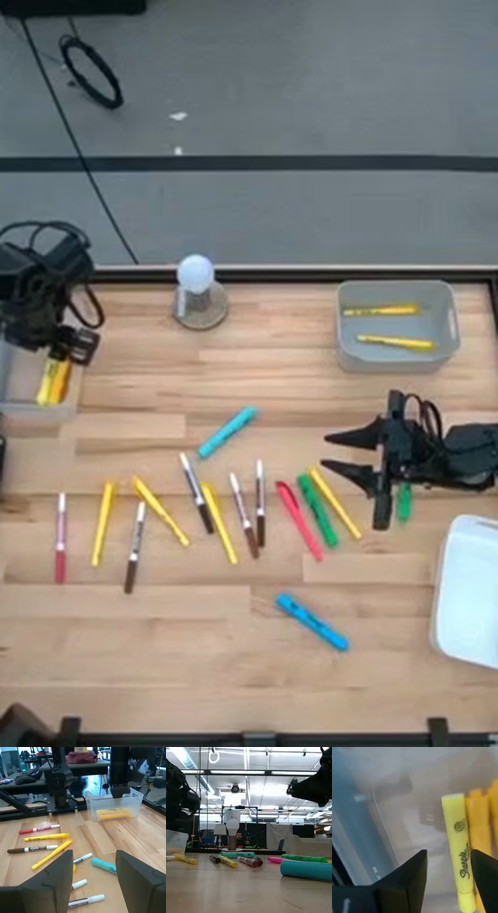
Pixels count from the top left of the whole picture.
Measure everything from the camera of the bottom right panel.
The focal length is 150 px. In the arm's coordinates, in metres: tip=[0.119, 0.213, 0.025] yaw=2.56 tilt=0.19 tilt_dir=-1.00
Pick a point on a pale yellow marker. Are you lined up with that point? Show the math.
Pale yellow marker: at (456, 851)
Where the gripper would land: (453, 847)
Offset right in the picture ≈ 0.004 m
Offset up in the picture ≈ -0.004 m
Picture right, in the arm's axes = (cos(yaw), sin(yaw)) = (cos(2.56), sin(2.56)) = (-0.836, 0.549)
Picture up, in the arm's axes = (-sin(yaw), cos(yaw)) = (-0.549, -0.836)
Move = offset right · picture right + offset up · picture up = 0.004 · (-0.836, 0.549) + (-0.004) · (-0.549, -0.836) = (-0.001, 0.006) m
Goal = tip + move = (0.119, 0.213) + (-0.001, 0.006) = (0.118, 0.219) m
Distance to move = √((-0.001)² + 0.006²) = 0.006 m
Lined up (within 0.02 m)? 0.006 < 0.02, so yes
